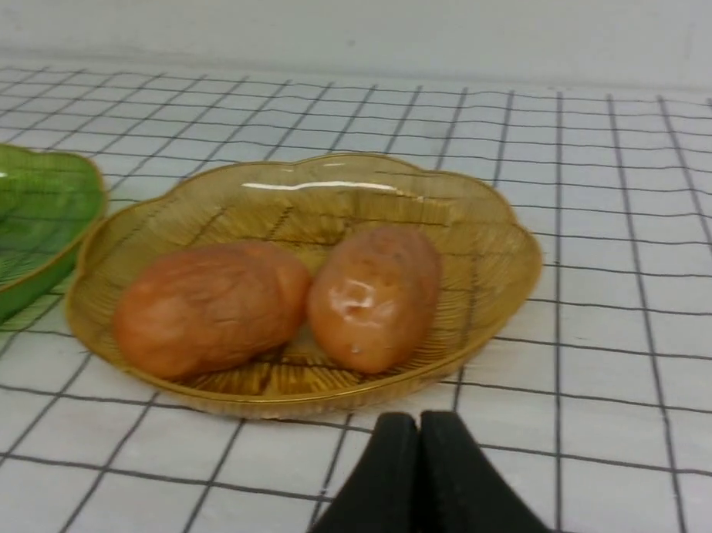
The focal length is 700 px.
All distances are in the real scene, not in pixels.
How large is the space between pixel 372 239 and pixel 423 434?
24.9 cm

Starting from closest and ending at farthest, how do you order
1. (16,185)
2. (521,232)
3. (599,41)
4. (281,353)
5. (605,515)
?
1. (605,515)
2. (281,353)
3. (521,232)
4. (16,185)
5. (599,41)

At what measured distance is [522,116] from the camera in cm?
66.7

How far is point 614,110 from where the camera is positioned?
0.675 meters

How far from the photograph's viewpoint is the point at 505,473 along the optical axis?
0.975ft

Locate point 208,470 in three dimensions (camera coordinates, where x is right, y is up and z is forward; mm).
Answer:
(-64, -90, 309)

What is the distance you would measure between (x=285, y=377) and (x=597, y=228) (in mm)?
252

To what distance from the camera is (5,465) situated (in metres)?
0.318

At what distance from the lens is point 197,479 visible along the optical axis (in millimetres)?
305

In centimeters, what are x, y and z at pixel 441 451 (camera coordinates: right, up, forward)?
(1.2, -2.6, 9.8)

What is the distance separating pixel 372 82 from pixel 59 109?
0.318 m

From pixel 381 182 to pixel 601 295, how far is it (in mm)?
164

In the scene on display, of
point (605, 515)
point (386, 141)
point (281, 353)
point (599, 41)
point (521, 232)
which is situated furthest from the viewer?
point (599, 41)

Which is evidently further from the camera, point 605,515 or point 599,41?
point 599,41

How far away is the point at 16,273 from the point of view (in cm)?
45.2

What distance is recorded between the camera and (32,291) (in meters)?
0.401

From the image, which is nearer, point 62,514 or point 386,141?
point 62,514

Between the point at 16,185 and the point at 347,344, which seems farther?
the point at 16,185

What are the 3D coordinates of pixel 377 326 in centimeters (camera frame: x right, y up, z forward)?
(1.0, -2.7, 31.6)

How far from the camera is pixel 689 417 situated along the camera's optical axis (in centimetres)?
32.1

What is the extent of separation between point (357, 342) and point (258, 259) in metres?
0.068

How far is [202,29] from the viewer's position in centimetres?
81.3

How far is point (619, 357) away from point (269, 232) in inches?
9.59
